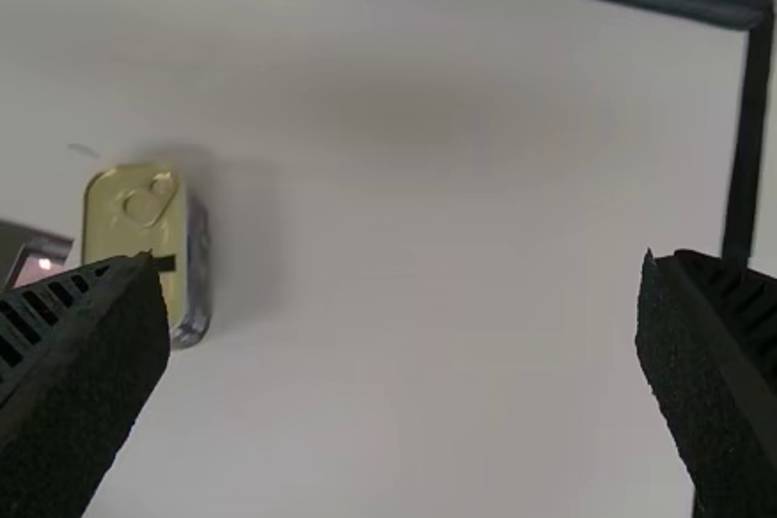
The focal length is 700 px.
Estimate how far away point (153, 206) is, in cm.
37.5
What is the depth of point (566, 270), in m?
0.42
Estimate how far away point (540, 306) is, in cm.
41.3
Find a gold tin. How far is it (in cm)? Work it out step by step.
Pixel: (141, 210)
Edges: (82, 255), (208, 255)
Size in the image = 208 − 82 = 126 px
Actual size ≈ 6.5 cm
Distance from the camera = focal length × actual size / size in the image = 700 × 6.5 / 126 = 36.1 cm
